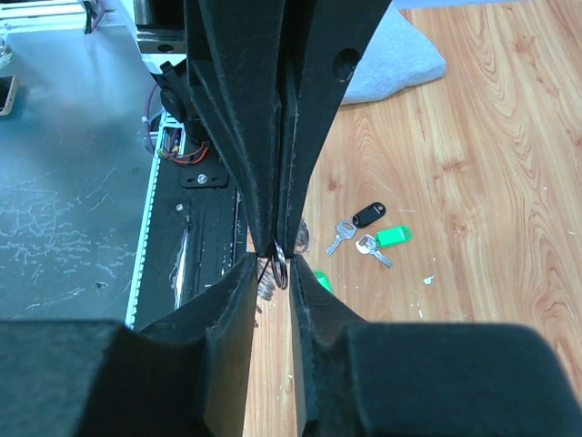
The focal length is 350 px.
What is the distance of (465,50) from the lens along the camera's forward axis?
1.863 feet

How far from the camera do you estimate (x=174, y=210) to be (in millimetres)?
490

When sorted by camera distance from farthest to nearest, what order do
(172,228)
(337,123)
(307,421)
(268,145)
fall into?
(337,123)
(172,228)
(268,145)
(307,421)

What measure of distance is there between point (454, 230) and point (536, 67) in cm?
31.7

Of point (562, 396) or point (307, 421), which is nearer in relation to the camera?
point (562, 396)

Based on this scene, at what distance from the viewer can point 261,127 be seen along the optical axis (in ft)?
0.34

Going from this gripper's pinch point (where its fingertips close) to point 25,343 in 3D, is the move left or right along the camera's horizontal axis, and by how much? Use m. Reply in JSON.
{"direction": "left", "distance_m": 0.018}

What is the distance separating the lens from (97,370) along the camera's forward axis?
1.21 inches

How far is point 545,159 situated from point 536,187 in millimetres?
47

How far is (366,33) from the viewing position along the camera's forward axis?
0.09 metres

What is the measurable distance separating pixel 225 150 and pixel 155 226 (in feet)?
1.23

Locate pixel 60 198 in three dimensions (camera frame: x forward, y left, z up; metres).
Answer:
(0.514, 0.334, 0.025)

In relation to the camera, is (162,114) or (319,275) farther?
(162,114)

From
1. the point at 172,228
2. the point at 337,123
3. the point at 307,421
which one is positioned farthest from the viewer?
the point at 337,123

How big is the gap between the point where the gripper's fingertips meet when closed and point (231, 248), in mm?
326

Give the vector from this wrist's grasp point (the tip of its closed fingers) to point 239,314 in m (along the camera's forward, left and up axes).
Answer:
(-0.058, 0.006, -0.006)

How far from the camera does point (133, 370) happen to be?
0.121 ft

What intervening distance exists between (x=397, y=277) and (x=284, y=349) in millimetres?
162

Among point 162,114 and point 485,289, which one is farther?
point 162,114

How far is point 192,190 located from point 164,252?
9.5 cm

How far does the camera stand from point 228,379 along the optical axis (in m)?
0.07

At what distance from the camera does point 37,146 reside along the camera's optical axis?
55.7cm

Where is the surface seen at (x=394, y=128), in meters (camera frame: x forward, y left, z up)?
(0.519, -0.156, 0.128)

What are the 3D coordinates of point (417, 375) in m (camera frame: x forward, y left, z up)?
(0.030, -0.011, -0.014)

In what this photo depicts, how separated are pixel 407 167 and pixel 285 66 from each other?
16.78 inches

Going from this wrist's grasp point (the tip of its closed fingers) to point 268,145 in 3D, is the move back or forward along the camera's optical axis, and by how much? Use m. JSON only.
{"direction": "back", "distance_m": 0.040}

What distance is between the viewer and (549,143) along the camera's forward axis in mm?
489
